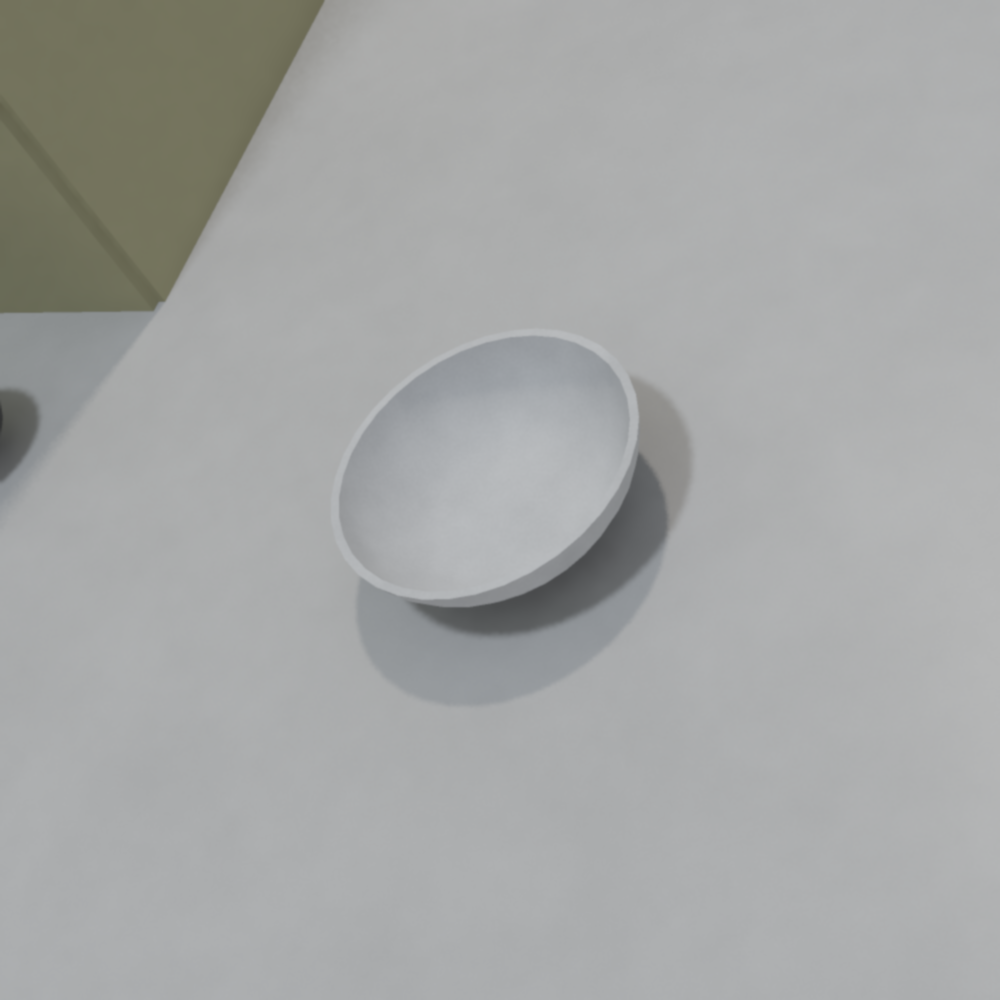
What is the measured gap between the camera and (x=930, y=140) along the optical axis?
2.473ft

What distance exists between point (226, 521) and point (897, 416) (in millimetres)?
249

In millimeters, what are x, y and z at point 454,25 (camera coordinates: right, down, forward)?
(-19, -200, 914)

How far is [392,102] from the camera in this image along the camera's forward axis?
89.9cm

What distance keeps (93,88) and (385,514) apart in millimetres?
230

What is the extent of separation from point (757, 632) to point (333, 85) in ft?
1.23

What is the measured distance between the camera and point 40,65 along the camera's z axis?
816mm

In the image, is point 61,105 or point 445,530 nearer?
point 445,530

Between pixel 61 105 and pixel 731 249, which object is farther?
pixel 61 105

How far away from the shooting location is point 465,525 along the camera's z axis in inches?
28.74

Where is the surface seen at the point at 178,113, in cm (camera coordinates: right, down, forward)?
(-13.1, -15.8, 88.5)

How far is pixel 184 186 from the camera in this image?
89.0cm

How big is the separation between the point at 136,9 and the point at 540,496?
0.935ft

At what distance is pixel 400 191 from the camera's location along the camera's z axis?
86.1 cm

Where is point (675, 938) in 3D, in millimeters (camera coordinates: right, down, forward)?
(49, 122, 606)

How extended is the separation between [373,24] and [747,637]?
39.7cm

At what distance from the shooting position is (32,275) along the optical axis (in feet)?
2.92

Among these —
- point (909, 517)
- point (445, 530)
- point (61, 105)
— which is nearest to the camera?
point (909, 517)

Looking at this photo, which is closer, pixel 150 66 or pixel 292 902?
pixel 292 902

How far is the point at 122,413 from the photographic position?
33.46 inches

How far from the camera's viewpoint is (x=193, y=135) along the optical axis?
89.3cm

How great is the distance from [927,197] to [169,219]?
315mm

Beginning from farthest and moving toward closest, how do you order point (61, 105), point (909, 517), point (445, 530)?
point (61, 105) → point (445, 530) → point (909, 517)
